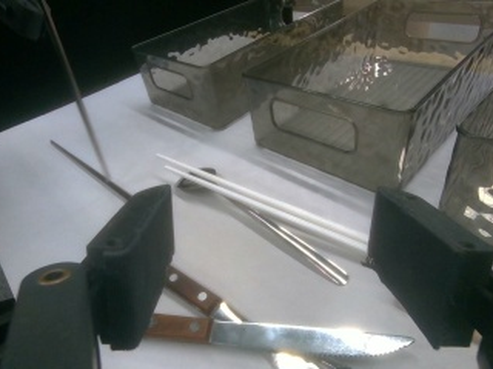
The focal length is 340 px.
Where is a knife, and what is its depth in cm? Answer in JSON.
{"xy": [327, 342], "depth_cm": 18.1}
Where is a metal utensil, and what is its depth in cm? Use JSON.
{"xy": [308, 254], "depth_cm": 23.3}
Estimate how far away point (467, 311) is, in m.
0.069
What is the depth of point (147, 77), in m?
0.434
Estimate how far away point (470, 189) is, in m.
0.201
